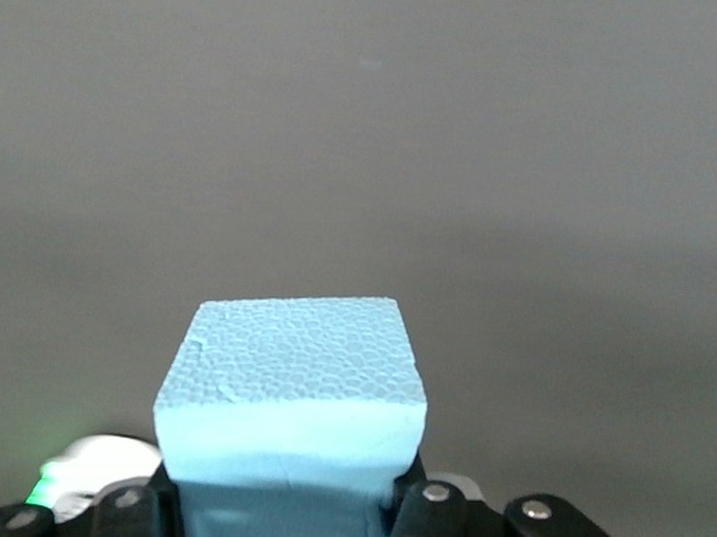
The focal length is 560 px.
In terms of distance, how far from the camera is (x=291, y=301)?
15.2 cm

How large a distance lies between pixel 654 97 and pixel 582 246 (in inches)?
5.89

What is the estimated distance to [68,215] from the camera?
57.3 cm

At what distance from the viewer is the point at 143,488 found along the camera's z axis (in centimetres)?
12.0

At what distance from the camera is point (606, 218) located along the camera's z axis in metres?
0.55

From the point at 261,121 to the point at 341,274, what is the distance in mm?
174

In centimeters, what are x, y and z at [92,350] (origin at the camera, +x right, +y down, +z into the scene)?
(-30.9, 9.5, 63.4)

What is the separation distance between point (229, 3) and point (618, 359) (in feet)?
1.73

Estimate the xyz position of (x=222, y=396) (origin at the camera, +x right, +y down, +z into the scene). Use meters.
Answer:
(-0.028, 0.026, 0.112)

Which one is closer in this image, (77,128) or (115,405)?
(77,128)

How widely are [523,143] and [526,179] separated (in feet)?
0.11

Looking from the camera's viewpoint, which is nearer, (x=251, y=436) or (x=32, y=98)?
(x=251, y=436)

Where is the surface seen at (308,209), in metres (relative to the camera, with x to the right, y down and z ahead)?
(-0.050, -0.059, 0.559)

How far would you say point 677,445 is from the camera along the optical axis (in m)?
0.64

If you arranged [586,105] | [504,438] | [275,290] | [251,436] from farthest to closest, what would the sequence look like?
[504,438]
[275,290]
[586,105]
[251,436]

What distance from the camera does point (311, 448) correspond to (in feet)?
0.38

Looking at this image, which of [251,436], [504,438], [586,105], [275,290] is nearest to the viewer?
[251,436]

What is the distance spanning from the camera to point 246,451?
11.5 centimetres

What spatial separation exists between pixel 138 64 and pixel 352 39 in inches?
7.95

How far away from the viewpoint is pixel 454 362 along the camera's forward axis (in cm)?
61.7

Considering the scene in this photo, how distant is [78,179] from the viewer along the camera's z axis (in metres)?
0.56

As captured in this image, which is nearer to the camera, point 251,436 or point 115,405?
point 251,436

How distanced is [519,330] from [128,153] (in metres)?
0.44
